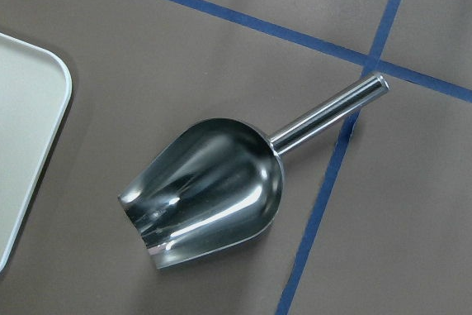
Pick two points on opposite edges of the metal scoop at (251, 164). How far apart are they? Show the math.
True size ≈ 23.9 cm
Opposite edges: (138, 230), (387, 86)
Apparent size = √((387 - 138)² + (230 - 86)²) = 288 px
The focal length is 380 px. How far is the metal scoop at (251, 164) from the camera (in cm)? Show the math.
Distance from the camera = focal length · true size / apparent size = 380 · 23.9 / 288 = 31.5 cm
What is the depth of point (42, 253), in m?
0.344
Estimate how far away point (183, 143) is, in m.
0.305
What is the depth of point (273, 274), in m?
0.326
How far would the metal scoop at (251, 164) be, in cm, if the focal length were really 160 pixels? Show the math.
Distance from the camera = focal length · true size / apparent size = 160 · 23.9 / 288 = 13.3 cm
